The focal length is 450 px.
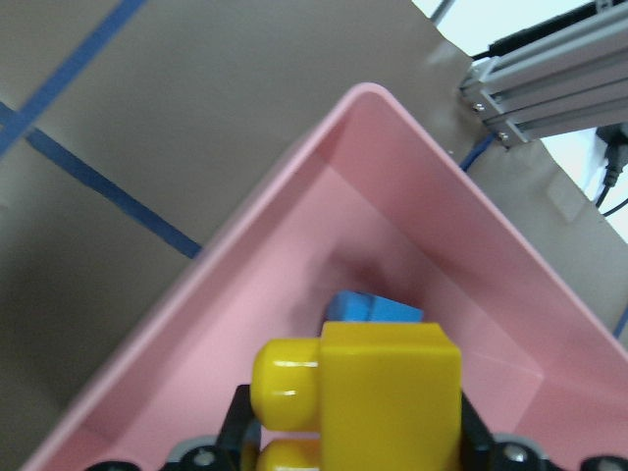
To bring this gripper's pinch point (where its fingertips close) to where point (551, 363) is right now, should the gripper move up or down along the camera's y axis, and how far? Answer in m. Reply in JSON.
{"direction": "down", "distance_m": 0.037}

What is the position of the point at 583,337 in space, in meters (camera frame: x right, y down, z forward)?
(0.159, 0.059, 0.270)

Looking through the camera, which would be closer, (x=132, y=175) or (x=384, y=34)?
(x=132, y=175)

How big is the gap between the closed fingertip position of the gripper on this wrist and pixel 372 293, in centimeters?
16.1

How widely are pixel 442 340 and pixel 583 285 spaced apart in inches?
12.81

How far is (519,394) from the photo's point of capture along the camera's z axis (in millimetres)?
369

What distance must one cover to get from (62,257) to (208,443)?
0.174 m

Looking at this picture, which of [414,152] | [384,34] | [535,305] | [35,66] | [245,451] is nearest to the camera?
[245,451]

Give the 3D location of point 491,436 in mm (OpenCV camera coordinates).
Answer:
(49, 56, 128)

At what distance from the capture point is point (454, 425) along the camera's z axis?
0.423 feet

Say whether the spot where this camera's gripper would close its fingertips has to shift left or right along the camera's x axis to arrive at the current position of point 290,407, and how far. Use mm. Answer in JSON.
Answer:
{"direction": "left", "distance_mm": 20}

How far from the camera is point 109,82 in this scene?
0.253 metres

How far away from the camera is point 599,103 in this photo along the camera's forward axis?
0.265 meters

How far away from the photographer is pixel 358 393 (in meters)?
0.129

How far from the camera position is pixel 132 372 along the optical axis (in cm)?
26.3

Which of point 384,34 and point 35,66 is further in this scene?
point 384,34

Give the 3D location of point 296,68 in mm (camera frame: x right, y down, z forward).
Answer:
(-13, -109, 292)

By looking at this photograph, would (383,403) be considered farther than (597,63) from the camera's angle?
No

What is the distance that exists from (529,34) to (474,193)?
14.5 cm

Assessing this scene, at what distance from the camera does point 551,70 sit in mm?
265

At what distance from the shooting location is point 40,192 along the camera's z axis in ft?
0.798

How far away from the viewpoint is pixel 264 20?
0.283 m

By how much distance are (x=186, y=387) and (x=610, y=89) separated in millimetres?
297

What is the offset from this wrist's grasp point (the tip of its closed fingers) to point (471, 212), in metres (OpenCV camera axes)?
(0.066, -0.070, 0.071)

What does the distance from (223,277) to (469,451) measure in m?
0.187

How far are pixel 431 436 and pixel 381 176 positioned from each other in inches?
6.34

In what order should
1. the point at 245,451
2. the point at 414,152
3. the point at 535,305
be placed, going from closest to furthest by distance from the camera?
1. the point at 245,451
2. the point at 414,152
3. the point at 535,305
